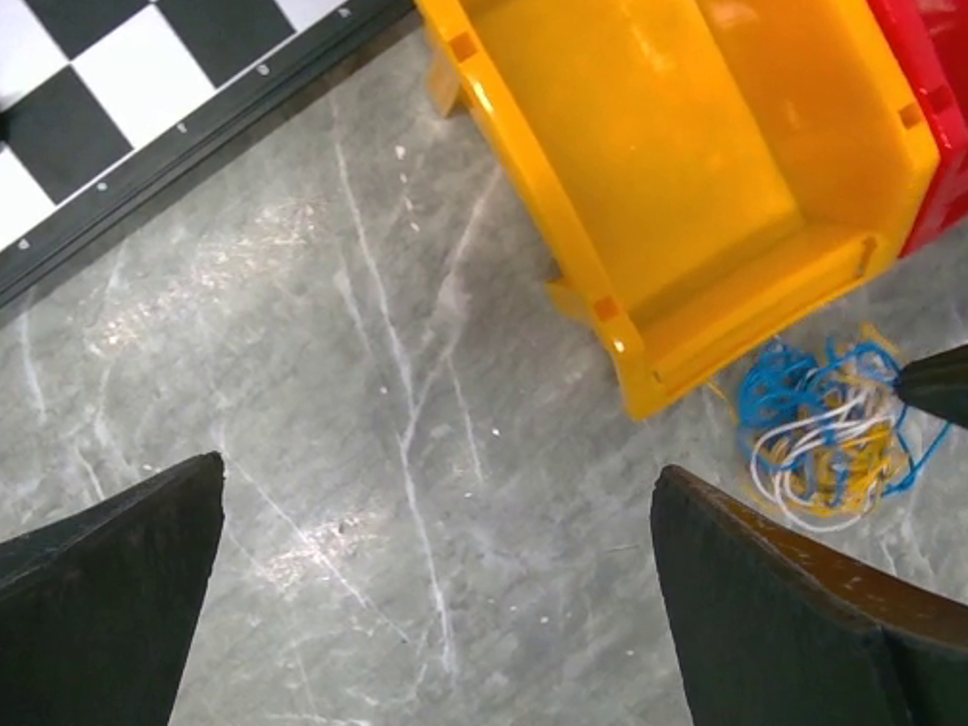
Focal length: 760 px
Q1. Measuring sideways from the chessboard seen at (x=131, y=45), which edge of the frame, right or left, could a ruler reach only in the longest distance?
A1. Right

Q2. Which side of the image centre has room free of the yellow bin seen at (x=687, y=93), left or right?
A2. Left

